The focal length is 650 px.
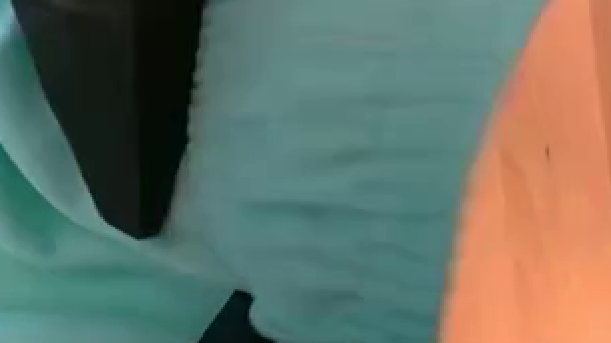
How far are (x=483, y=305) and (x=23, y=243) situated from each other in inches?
6.25

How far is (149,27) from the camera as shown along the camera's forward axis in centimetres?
7.9

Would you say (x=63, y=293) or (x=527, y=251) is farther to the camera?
(x=527, y=251)

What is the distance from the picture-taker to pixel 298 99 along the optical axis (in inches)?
3.24

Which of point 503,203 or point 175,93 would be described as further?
point 503,203

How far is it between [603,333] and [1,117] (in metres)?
0.23

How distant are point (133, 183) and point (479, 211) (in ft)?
0.57

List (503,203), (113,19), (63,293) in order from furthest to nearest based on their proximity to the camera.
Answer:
(503,203) > (63,293) > (113,19)

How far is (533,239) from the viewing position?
249 millimetres

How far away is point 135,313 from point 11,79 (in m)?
0.07

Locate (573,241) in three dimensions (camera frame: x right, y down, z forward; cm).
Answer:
(9.8, 2.6, 25.7)

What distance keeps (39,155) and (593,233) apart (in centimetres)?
20.8

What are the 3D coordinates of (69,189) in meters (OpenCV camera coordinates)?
(-0.054, 0.004, 0.142)

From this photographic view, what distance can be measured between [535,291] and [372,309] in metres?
0.19

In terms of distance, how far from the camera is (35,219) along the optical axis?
15.3 centimetres

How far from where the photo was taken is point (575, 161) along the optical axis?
0.857 ft

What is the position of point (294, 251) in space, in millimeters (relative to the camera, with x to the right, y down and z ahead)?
(-2, 10, 82)

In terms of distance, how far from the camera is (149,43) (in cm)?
8.0

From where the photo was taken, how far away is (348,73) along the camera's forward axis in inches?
3.21

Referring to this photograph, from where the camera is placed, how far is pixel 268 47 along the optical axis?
83mm

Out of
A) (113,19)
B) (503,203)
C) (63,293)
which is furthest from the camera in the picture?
(503,203)

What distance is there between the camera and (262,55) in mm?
84

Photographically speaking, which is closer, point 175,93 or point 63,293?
point 175,93
